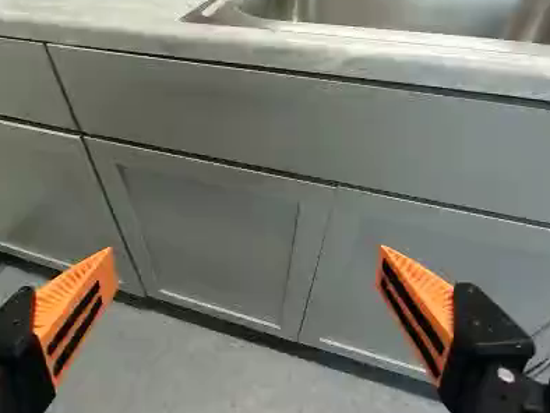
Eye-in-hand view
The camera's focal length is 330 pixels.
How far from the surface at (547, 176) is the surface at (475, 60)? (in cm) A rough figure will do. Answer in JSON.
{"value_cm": 18}
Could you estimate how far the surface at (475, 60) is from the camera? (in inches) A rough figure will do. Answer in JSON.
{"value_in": 14}
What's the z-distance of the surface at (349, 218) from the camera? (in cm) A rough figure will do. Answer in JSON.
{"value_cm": 57}
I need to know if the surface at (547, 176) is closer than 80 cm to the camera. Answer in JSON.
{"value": true}
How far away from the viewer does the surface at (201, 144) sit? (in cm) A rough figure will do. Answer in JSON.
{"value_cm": 52}
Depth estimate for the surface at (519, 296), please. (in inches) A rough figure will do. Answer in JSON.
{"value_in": 24}
